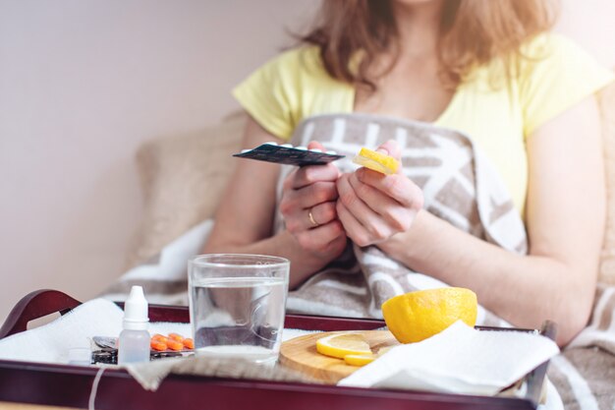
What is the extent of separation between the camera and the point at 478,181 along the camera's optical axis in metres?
1.07

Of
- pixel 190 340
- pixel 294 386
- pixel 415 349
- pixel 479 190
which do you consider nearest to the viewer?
pixel 294 386

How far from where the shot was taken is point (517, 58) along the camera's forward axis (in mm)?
1217

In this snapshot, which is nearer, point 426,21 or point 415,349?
point 415,349

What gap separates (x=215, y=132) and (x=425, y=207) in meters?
0.61

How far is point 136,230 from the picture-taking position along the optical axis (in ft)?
5.32

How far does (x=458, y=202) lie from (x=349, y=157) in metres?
0.18

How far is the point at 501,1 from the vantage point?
4.16 feet

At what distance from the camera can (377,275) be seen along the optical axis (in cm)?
94

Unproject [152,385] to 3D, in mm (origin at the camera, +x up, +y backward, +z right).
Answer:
(-118, -469, -101)

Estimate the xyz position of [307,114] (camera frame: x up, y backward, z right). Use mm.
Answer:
(163, -1298, -1)

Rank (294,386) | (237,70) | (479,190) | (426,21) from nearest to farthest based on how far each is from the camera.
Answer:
1. (294,386)
2. (479,190)
3. (426,21)
4. (237,70)

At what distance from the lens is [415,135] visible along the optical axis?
1098 millimetres

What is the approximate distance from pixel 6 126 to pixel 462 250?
1226 mm

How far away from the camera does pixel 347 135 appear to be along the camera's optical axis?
112cm

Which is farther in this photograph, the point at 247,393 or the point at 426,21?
the point at 426,21

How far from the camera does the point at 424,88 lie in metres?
1.26

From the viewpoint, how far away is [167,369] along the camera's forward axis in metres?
0.48

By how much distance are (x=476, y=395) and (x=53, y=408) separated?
0.29m

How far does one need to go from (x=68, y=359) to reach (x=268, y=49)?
3.98 ft

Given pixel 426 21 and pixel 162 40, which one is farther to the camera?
pixel 162 40

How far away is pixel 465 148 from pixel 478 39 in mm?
282

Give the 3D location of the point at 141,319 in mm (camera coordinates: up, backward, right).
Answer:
(-91, -574, -132)
